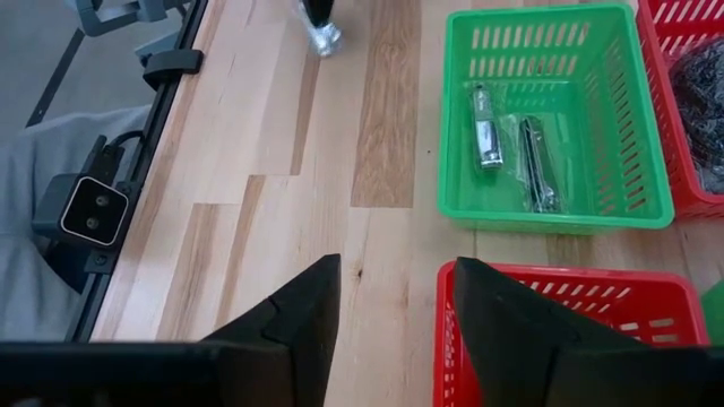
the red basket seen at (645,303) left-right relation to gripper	Right.
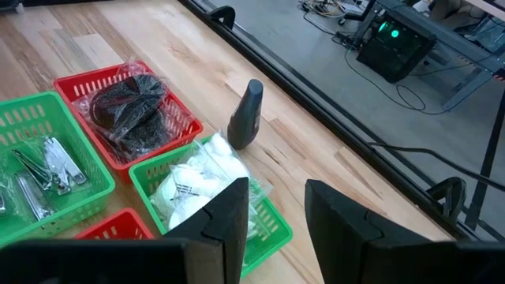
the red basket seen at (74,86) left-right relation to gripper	Left.
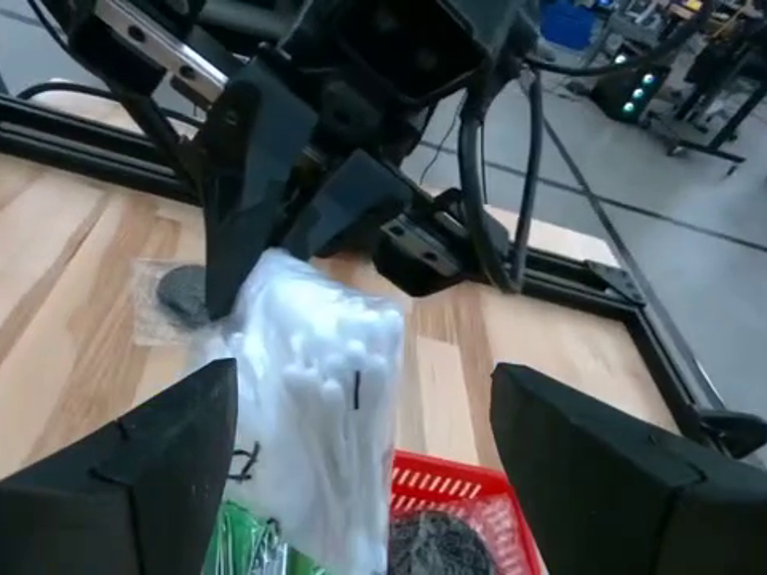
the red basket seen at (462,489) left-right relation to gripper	Right.
